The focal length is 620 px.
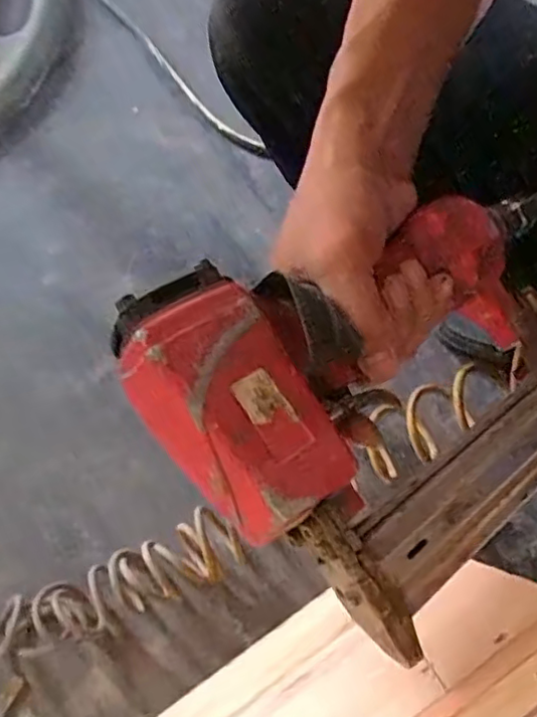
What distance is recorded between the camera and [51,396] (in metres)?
0.719

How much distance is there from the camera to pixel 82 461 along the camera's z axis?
721 mm

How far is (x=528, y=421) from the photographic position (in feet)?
0.943

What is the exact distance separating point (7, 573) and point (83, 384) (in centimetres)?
22.1

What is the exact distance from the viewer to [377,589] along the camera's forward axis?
0.761 feet

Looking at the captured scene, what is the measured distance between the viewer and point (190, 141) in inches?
31.88

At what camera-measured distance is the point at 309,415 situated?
0.240m

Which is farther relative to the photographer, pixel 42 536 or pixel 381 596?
pixel 42 536

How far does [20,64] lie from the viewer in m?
0.809

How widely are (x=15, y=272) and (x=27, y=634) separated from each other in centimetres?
42.1

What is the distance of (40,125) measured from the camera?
32.50 inches

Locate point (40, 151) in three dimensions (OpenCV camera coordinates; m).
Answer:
(-0.280, -0.256, 0.788)

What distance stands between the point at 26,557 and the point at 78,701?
16.0 centimetres

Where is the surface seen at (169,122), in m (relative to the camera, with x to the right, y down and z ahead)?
(-0.127, -0.305, 0.813)

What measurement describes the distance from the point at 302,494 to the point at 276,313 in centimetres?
7.2

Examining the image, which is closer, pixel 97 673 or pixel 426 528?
pixel 426 528

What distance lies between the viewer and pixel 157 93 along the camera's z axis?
81.5 centimetres

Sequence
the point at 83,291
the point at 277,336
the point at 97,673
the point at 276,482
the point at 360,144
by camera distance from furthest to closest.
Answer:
1. the point at 83,291
2. the point at 97,673
3. the point at 360,144
4. the point at 277,336
5. the point at 276,482

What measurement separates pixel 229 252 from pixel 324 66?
0.331 m

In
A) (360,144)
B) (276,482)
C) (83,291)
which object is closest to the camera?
(276,482)

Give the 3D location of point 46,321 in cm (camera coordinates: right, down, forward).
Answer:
(-26.5, -4.5, 76.7)

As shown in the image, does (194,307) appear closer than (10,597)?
Yes

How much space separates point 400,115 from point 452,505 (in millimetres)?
198
